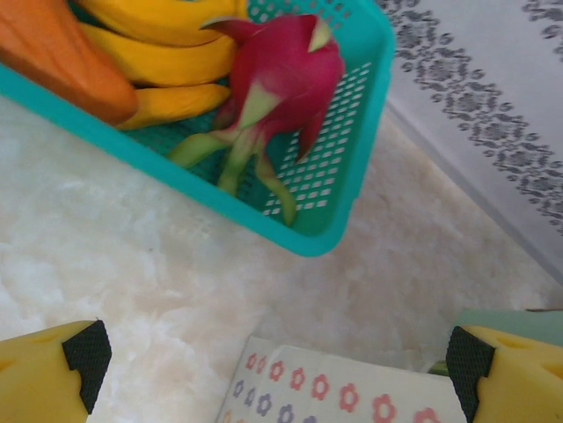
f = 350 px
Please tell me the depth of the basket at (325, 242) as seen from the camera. 24.1 centimetres
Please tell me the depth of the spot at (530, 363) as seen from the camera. 6.9 centimetres
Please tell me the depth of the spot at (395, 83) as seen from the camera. 47.0 centimetres
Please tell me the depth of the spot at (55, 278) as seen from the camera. 24.9 centimetres
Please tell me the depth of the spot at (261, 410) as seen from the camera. 23.5 centimetres
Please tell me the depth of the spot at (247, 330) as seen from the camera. 31.0 centimetres
